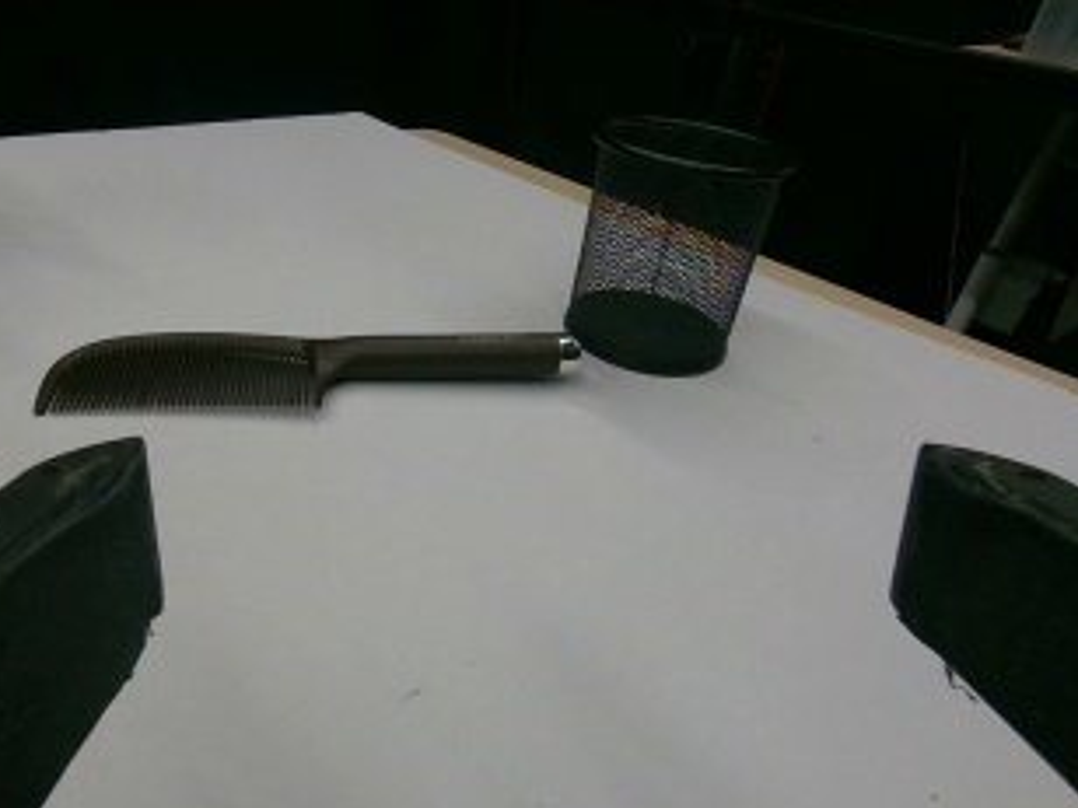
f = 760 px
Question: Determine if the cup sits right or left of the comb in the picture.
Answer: right

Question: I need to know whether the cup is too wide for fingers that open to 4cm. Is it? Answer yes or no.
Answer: yes

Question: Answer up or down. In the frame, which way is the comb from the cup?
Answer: down

